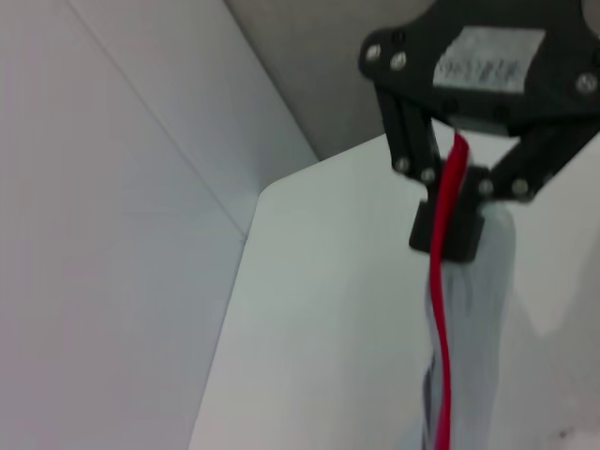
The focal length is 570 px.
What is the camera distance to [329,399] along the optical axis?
45.8 centimetres

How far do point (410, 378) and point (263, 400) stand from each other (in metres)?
0.136

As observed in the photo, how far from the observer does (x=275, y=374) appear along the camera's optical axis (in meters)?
0.514

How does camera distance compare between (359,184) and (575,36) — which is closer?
(575,36)

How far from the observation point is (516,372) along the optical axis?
0.389m

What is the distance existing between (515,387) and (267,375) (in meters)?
0.220

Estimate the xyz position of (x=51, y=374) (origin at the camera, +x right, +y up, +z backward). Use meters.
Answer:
(-0.165, -0.100, -0.393)

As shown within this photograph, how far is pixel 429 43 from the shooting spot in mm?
116

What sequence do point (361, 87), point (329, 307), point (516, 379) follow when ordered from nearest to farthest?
point (516, 379), point (329, 307), point (361, 87)

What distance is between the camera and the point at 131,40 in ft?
1.952

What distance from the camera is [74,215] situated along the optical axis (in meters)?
0.454

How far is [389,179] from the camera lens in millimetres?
655

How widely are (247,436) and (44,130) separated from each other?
295mm

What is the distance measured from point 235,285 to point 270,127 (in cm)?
31.7

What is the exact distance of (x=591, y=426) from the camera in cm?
33.7

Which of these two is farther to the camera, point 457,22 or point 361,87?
point 361,87

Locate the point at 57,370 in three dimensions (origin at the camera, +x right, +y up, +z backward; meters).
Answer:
(-0.163, -0.099, -0.398)
